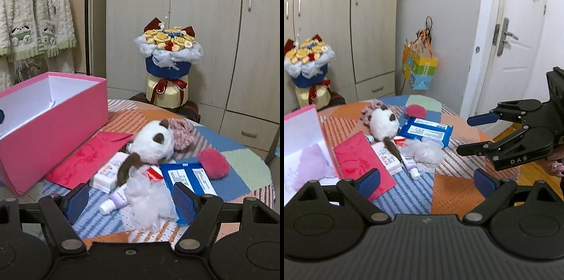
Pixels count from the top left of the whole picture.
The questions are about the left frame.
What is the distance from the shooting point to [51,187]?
0.998 feet

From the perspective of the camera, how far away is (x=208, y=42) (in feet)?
2.771

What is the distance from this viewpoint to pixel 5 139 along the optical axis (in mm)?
227

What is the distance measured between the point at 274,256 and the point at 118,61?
1.127 meters

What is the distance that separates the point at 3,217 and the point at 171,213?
0.719 ft

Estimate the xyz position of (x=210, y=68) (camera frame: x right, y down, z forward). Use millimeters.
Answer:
(355, -356, 913)

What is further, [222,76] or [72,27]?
[72,27]

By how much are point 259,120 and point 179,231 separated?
0.948m

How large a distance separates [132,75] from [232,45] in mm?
565

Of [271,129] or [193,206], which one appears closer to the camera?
[193,206]

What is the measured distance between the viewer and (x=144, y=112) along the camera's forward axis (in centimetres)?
56.4

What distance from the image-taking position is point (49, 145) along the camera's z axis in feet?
1.027

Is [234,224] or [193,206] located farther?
[234,224]

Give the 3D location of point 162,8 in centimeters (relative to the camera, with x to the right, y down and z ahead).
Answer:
(11.8, -64.8, 82.4)

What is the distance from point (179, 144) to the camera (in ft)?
1.266

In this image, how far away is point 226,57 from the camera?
85.4 centimetres

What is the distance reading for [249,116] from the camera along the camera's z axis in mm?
961
